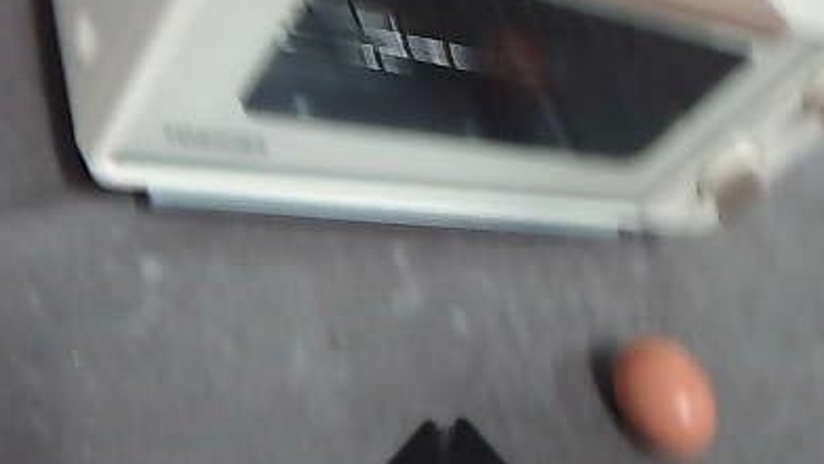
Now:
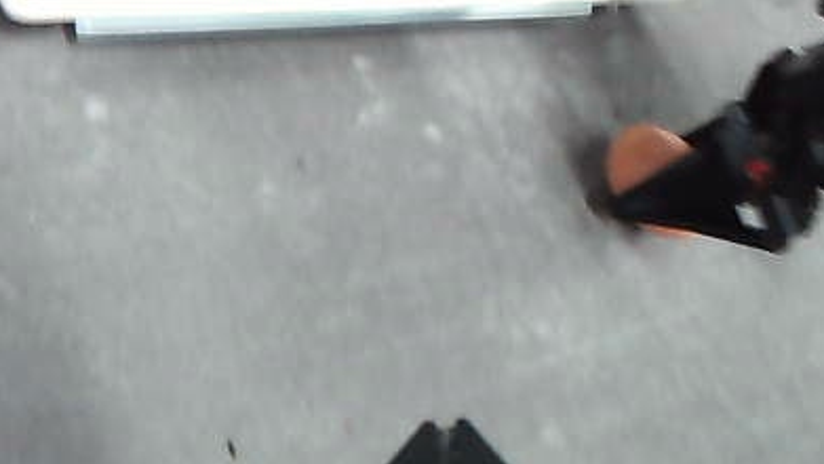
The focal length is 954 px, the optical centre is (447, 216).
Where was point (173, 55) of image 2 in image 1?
[228, 228]
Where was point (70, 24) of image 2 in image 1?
[141, 192]
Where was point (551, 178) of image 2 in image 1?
[568, 382]
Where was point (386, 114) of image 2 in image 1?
[419, 305]
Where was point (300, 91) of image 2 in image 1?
[339, 273]
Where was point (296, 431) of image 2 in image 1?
out of view
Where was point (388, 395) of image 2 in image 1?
out of view
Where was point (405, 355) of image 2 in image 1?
out of view
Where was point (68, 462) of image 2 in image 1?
out of view
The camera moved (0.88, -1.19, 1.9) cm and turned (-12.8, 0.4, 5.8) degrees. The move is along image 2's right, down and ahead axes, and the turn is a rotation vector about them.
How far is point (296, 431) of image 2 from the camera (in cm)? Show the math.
In image 1: out of view, so can't triangulate
Depth by eye ≈ 33.5 cm
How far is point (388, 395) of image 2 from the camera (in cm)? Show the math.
In image 1: out of view, so can't triangulate
Depth by eye ≈ 36.0 cm
